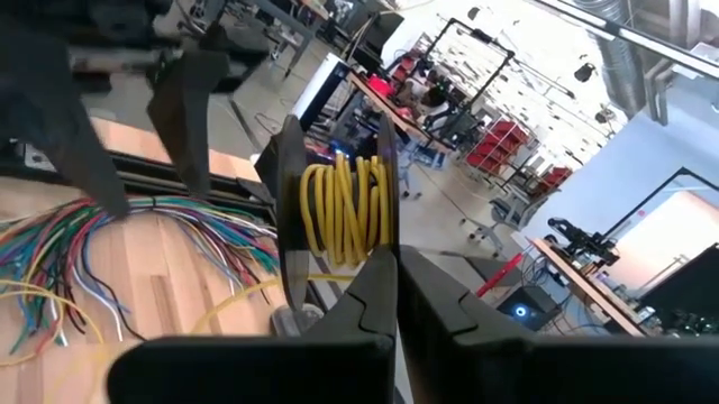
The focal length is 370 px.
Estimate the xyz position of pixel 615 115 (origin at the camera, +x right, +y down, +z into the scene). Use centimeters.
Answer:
(302.2, -99.6, 423.5)

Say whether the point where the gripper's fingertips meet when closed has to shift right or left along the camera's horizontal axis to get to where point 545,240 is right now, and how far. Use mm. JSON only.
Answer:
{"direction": "right", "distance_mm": 1474}

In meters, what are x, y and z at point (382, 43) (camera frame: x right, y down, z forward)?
(0.259, -1.661, 3.844)

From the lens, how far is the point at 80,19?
16.7 cm

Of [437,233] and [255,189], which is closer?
[255,189]

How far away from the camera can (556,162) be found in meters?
4.479

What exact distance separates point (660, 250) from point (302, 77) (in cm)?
436.6

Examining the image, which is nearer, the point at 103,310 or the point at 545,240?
the point at 103,310

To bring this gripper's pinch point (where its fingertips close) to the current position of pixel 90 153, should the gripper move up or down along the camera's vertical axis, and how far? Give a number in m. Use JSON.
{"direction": "up", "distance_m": 0.038}

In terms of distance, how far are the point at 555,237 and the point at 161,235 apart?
3.206 metres

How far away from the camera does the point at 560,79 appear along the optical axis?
14.548 feet

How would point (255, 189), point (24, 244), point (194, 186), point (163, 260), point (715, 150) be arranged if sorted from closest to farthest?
point (194, 186) < point (24, 244) < point (163, 260) < point (255, 189) < point (715, 150)

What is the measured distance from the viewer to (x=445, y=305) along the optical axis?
0.219 feet

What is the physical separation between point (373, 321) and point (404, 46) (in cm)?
417.6

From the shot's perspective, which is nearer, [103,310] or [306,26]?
[103,310]

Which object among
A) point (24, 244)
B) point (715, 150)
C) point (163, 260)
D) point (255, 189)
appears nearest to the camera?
point (24, 244)

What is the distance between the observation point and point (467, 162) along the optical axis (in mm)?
4977

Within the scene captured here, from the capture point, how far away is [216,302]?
44.3cm

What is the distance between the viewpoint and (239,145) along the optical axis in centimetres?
263.7

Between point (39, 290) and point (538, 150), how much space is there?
504.4 centimetres

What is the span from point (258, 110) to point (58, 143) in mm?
3394

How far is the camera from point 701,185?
331.4 cm

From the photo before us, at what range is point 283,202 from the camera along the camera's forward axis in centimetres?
12.4

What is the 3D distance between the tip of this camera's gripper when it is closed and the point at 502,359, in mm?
68

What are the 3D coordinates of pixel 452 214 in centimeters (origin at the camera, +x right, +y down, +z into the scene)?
(119.0, 19.2, 460.3)

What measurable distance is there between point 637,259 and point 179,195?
409.5 centimetres

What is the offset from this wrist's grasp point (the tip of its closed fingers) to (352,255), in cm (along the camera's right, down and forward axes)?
(-1.3, 0.1, 1.7)
